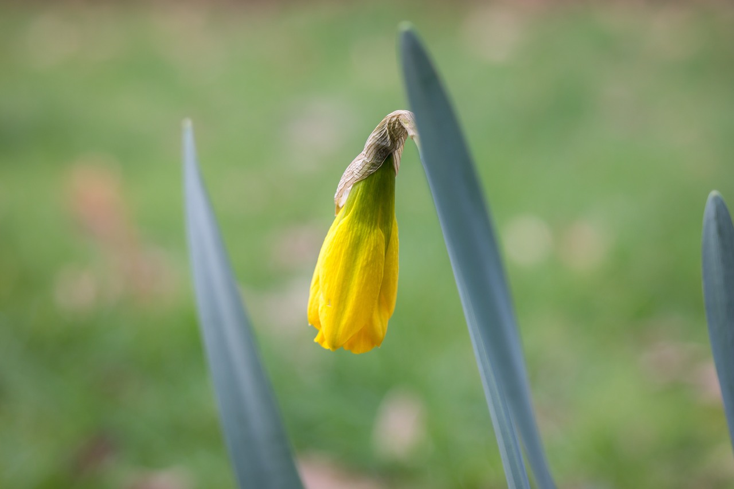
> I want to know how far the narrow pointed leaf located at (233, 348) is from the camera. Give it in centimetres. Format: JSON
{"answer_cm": 26}
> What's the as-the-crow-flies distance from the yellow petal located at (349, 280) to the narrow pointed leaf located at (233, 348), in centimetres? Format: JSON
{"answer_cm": 4}
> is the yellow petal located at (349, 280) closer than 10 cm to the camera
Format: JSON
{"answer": false}
